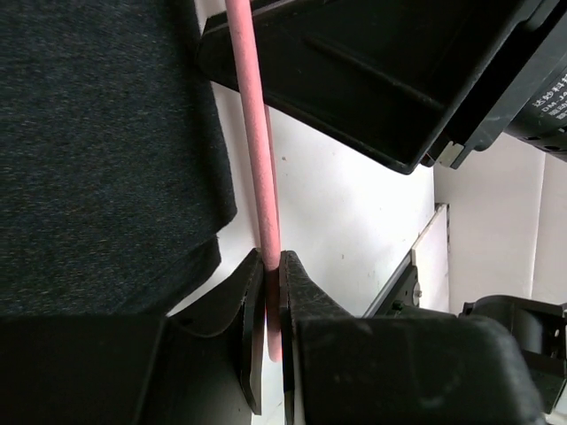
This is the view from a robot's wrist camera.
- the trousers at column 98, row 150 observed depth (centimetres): 11.0
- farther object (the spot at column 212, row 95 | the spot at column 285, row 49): spot at column 212, row 95
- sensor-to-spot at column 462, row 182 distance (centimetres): 56.0
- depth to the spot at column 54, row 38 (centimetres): 9.9
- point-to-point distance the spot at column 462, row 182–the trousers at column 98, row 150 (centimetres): 56.9
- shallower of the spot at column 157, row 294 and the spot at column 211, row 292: spot at column 211, row 292
